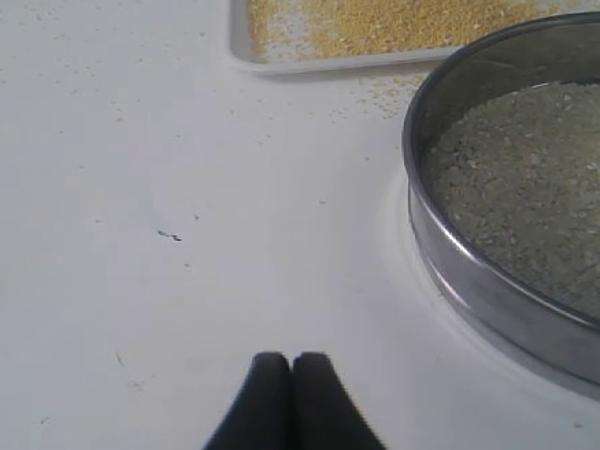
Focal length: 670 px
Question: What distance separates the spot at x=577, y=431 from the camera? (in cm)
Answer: Close to 23.8 cm.

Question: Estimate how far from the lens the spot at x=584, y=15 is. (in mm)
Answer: Depth: 345 mm.

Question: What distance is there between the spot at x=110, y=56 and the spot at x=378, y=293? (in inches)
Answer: Around 10.2 in.

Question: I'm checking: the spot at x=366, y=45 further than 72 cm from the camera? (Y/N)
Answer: N

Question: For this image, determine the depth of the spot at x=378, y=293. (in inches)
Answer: The spot at x=378, y=293 sits about 11.2 in away.

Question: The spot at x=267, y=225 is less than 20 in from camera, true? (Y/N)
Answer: Y

